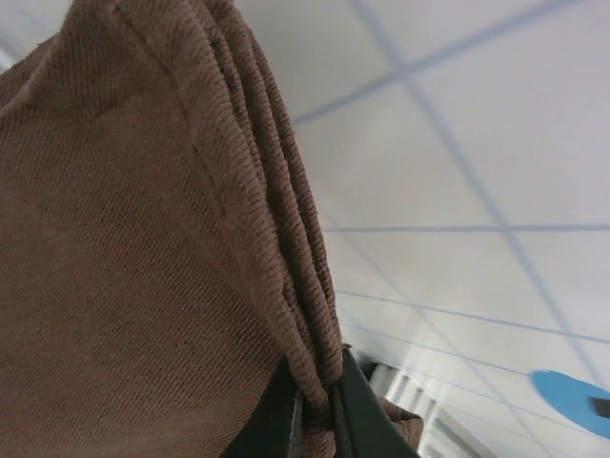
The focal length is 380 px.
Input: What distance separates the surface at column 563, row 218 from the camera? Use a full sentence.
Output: Looking through the camera, the surface at column 563, row 218 is about 11.3 centimeters away.
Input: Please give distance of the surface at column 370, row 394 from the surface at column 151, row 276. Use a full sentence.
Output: distance from the surface at column 370, row 394 to the surface at column 151, row 276 is roughly 6.9 centimeters
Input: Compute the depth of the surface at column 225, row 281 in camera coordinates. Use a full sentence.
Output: The range from the camera to the surface at column 225, row 281 is 9.8 centimeters.
